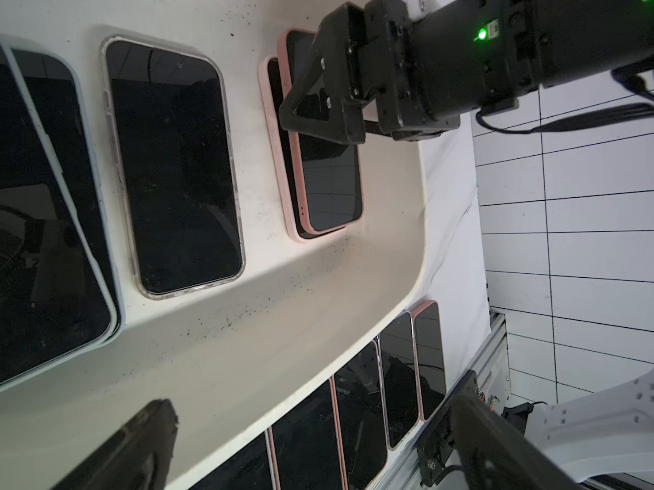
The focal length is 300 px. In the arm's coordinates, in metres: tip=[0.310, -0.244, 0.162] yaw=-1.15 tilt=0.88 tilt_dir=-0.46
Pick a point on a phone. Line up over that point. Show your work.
Phone: pixel (268, 69)
Going straight down, the gripper lands at: (158, 328)
Error right in the image ≈ 0.078 m
Error up in the image ≈ 0.190 m
Image right, in the arm's axes = (cos(yaw), sin(yaw)) = (cos(-1.15), sin(-1.15)) = (0.408, -0.913)
Image up, in the arm's axes = (-sin(yaw), cos(yaw)) = (0.913, 0.408)
Move = error right * image right + error up * image up = 0.078 * (0.408, -0.913) + 0.190 * (0.913, 0.408) = (0.205, 0.006) m
New position = tip + move = (0.310, -0.244) + (0.205, 0.006) = (0.515, -0.238) m
Distance to move = sqrt(0.205^2 + 0.006^2) = 0.205 m
Lined up before moving (within 0.02 m)? 0.205 >= 0.02, so no
